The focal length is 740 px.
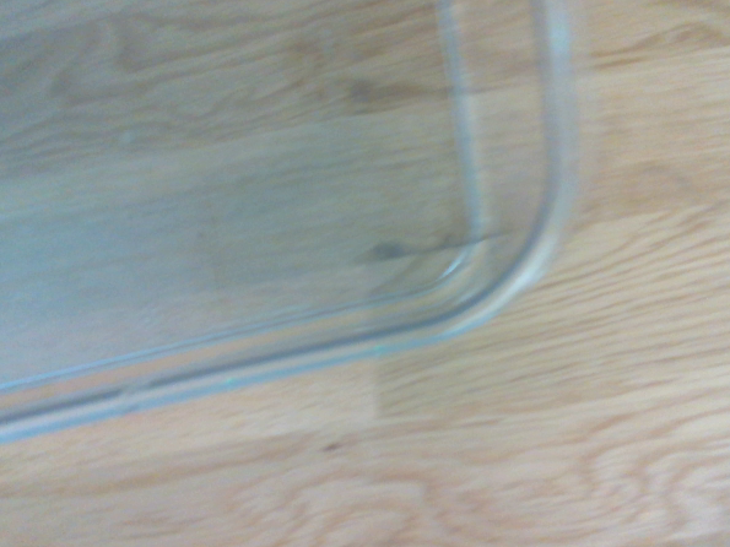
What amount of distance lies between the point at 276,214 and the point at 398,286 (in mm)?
50

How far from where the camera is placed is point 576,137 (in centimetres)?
26.0

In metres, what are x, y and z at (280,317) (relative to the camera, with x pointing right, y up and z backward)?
(-0.030, -0.015, -0.261)

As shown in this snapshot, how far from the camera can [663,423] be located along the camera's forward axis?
0.250 metres

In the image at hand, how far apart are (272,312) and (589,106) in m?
0.132

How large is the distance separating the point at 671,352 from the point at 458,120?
4.22 inches

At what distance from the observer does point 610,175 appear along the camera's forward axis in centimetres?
25.8

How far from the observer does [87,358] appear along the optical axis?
0.869ft

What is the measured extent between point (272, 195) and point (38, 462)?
0.125 m

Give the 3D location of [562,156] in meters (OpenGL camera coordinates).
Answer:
(0.069, 0.041, -0.259)

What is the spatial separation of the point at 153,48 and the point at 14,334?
11.5cm

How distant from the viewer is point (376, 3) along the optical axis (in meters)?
0.266

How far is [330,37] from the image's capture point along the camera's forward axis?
266 mm

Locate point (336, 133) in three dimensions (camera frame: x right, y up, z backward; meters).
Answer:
(-0.010, 0.050, -0.264)

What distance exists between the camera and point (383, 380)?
257mm

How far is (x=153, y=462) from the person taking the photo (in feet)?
0.858

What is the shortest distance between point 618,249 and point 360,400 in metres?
0.103

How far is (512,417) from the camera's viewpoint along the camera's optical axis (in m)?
0.253
